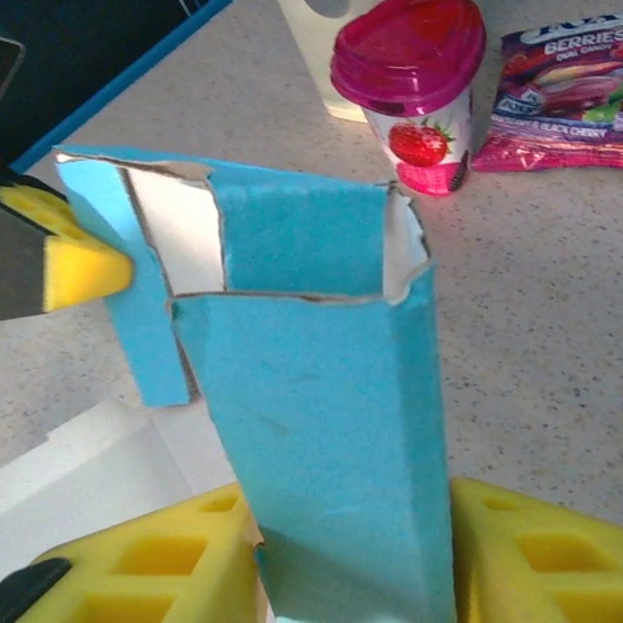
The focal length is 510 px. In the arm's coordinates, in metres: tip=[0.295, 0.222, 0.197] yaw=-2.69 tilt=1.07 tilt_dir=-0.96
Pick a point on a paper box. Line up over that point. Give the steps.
Paper box: pixel (297, 275)
Spot straight below the gripper: (357, 504)
Offset right in the picture ≈ 0.007 m (as if seen from straight overhead; perspective puts the point's pixel left of the landing spot)
Offset up in the picture ≈ 0.014 m
Picture right, in the arm's axes = (cos(yaw), sin(yaw)) = (cos(-2.69), sin(-2.69)) = (-0.900, -0.436)
Picture up, in the arm's axes = (-sin(yaw), cos(yaw)) = (0.436, -0.900)
Move = offset right × picture right + offset up × picture up = 0.007 × (-0.900, -0.436) + 0.014 × (0.436, -0.900) = (0.000, -0.016) m
Goal = tip + move = (0.295, 0.222) + (0.000, -0.016) = (0.295, 0.206) m
Distance to move = √(0.000² + (-0.016)²) = 0.016 m
Lined up already (within 0.02 m)? 0.016 < 0.02, so yes
